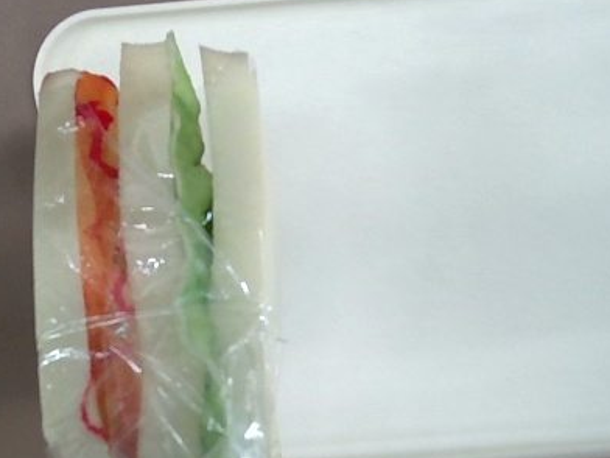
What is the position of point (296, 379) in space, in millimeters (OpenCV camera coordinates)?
(-5, 87, 343)

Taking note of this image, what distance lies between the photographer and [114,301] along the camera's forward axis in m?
0.112

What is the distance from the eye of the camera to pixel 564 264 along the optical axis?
33.9 cm

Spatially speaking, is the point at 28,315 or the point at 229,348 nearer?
the point at 229,348

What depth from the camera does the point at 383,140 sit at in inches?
12.06

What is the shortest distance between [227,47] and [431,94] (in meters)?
0.099

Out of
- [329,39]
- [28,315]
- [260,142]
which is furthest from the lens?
[28,315]

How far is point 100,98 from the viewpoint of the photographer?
133mm

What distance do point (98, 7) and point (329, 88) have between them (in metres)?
0.112

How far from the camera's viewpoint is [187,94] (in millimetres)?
140

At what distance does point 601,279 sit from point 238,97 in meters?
0.274

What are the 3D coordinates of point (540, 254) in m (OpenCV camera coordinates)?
(0.124, 0.015, 0.335)

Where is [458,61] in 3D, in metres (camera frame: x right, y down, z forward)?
(0.070, -0.077, 0.299)

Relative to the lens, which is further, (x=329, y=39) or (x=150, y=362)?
(x=329, y=39)

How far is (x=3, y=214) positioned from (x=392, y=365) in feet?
0.748

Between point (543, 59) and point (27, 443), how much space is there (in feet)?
1.152

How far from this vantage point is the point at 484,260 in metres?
0.333

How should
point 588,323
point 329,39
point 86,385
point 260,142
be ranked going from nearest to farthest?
point 86,385 < point 260,142 < point 329,39 < point 588,323

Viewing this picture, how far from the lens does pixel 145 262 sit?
0.116 metres

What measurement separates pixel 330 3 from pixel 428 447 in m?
0.257

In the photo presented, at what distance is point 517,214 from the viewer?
1.072ft

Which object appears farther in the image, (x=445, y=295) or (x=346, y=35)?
(x=445, y=295)

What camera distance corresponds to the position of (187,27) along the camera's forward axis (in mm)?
280
